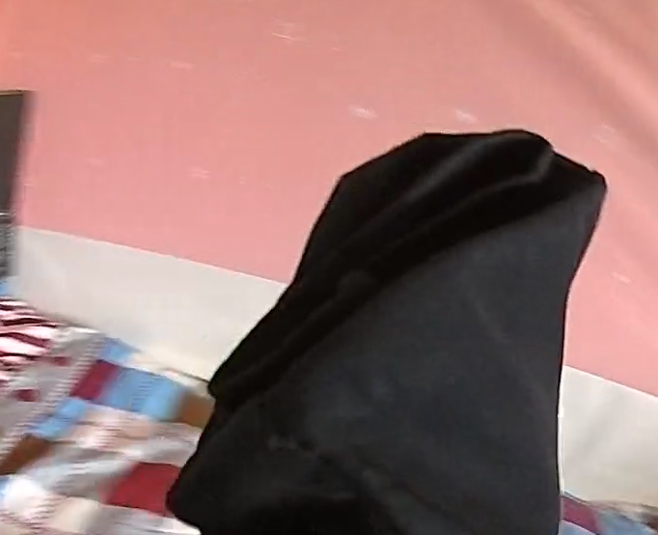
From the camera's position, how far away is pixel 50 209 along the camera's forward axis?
683 mm

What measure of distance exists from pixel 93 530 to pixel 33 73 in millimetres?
536

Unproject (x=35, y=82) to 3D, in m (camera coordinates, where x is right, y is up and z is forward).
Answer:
(-0.364, 0.250, 0.650)

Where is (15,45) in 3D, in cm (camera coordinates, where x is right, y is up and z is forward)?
(-39.7, 30.5, 64.1)

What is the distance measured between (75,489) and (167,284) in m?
0.274

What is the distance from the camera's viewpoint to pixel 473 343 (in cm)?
8.3

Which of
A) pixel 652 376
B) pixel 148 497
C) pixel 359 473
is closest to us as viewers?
pixel 359 473

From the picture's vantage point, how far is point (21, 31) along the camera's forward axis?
63.5 centimetres

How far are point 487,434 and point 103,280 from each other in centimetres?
67.2

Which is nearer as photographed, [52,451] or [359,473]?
[359,473]

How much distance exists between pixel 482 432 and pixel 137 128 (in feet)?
2.094

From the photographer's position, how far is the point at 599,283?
1.886 feet

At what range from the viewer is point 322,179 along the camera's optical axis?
0.614 m

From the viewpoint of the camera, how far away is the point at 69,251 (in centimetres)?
68.7

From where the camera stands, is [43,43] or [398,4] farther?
[43,43]

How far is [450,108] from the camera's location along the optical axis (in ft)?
1.875

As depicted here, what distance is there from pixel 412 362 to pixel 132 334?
659mm

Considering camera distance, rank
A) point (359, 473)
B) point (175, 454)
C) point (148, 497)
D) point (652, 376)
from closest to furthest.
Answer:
point (359, 473) → point (148, 497) → point (175, 454) → point (652, 376)

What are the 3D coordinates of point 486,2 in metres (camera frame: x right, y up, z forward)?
(0.137, 0.273, 0.538)

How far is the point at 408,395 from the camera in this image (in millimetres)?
80

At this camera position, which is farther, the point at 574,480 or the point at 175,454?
the point at 574,480

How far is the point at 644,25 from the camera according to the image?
0.506 meters

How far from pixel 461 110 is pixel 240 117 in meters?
0.224
